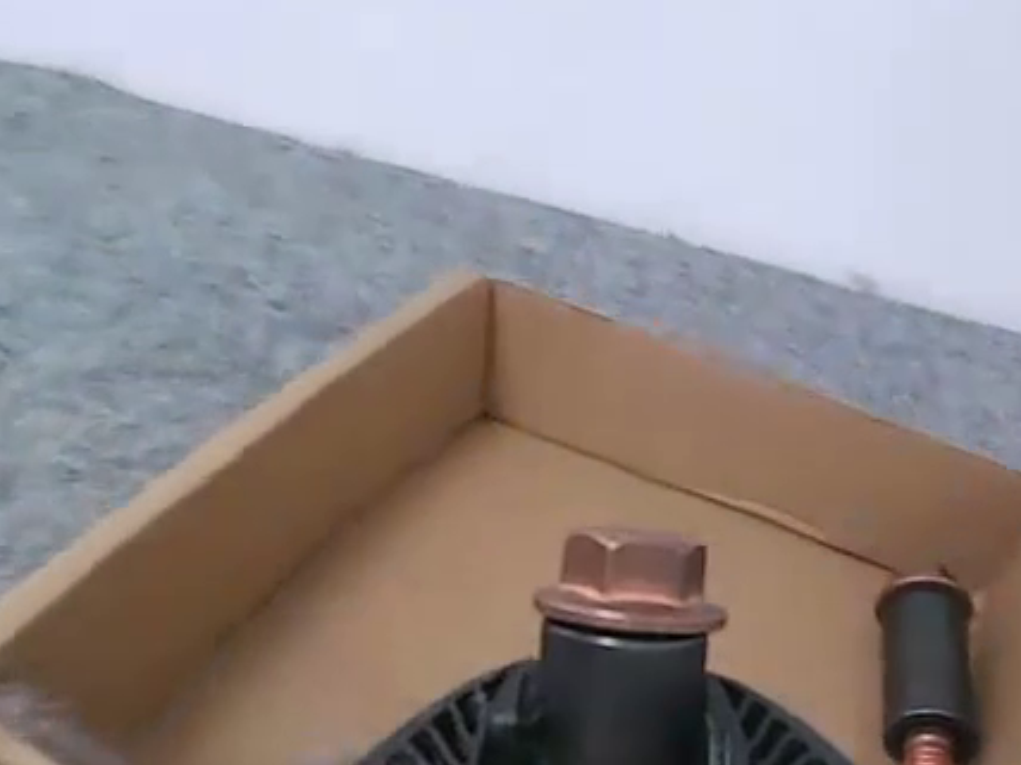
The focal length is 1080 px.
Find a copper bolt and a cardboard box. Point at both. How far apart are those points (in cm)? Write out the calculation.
Copper bolt: at (628, 577), depth ~ 12.0 cm
Cardboard box: at (342, 558), depth ~ 30.5 cm
Offset in the image plane ~ 8.6 cm
Depth offset = 30.5 - 12.0 = 18.5 cm
Total distance = sqrt(offset in the image plane**2 + depth offset**2) = sqrt(8.6**2 + 18.5**2) = 20.4 cm
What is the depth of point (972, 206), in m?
0.44
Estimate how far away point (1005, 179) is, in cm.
43.3
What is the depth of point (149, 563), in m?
0.24
